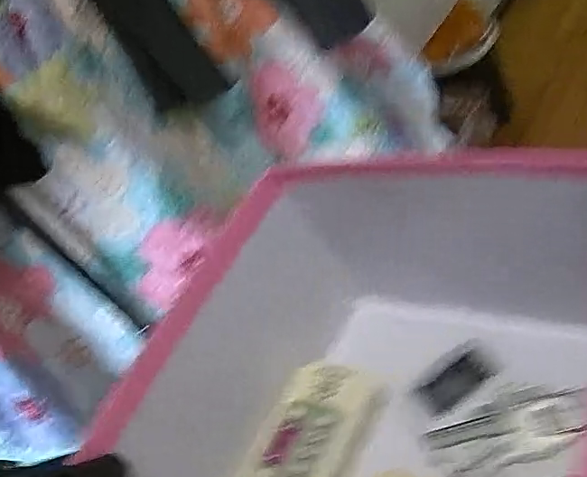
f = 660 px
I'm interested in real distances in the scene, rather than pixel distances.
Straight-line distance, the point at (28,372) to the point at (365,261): 24 inches.
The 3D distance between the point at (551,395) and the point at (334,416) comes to 4 inches.
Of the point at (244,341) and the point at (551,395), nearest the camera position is the point at (551,395).
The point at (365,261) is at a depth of 15 inches.
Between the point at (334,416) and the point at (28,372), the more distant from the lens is the point at (28,372).
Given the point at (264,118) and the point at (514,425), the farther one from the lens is the point at (264,118).
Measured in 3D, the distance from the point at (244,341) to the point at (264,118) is 32 inches.
